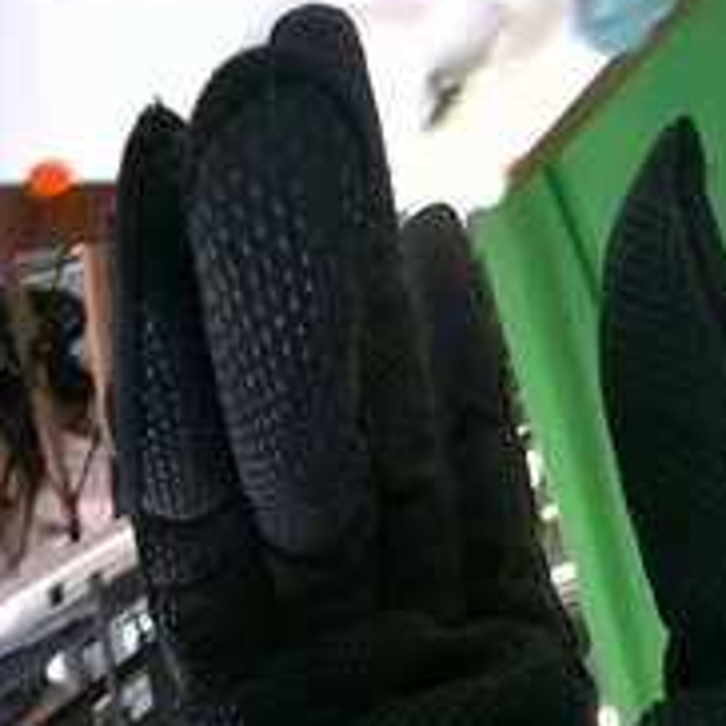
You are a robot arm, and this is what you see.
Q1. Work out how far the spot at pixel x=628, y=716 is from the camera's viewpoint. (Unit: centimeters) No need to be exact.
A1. 122

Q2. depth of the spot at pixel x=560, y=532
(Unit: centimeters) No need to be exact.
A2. 133

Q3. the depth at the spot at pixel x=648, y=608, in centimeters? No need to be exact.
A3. 117

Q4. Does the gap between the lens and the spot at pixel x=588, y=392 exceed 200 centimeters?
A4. No

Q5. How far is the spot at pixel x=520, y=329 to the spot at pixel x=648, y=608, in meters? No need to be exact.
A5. 0.55

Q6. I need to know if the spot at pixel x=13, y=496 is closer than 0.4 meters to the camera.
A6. No

